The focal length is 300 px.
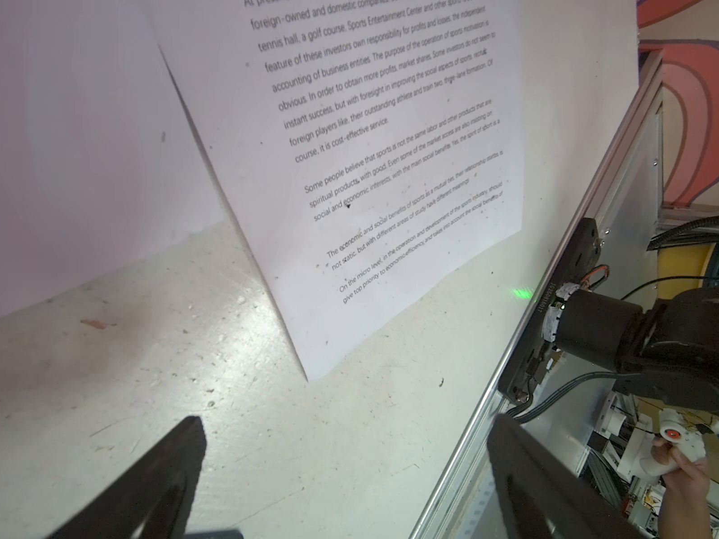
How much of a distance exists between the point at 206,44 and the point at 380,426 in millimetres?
212

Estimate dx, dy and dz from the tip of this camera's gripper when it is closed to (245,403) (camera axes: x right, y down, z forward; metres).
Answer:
(-0.047, 0.009, 0.044)

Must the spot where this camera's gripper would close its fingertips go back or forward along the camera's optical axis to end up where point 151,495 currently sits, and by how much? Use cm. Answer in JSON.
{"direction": "back", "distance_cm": 2.7}

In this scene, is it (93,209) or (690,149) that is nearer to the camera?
(93,209)

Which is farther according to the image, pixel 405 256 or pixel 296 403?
pixel 405 256

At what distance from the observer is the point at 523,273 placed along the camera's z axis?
28.2cm

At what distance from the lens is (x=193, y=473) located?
0.088 m

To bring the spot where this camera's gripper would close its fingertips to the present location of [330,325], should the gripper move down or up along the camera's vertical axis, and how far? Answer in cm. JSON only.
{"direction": "up", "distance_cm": 2.2}

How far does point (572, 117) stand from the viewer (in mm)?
266

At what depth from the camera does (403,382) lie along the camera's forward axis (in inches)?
8.27

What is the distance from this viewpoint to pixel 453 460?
0.939 ft

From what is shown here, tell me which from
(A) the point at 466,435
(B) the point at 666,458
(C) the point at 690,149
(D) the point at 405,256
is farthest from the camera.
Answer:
(B) the point at 666,458

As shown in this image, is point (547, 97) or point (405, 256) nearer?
point (405, 256)

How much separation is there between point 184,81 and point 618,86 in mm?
396

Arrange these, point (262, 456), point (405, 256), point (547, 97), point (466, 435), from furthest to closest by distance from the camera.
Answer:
point (466, 435), point (547, 97), point (405, 256), point (262, 456)

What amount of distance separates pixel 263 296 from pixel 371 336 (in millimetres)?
74

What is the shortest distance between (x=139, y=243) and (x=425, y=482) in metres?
0.277

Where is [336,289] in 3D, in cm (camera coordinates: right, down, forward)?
(-1.2, 1.0, 15.4)

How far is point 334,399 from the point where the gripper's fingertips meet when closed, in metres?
0.081

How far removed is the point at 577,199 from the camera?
0.315m

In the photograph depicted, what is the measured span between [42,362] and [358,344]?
13.2cm

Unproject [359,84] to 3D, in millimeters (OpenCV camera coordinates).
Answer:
(0, -77, 135)

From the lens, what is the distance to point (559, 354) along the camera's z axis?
1.221 feet

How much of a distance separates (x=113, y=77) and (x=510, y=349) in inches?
13.11

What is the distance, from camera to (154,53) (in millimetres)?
88

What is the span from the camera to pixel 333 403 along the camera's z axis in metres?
0.174

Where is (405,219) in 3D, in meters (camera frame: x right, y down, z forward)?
(0.026, -0.026, 0.173)
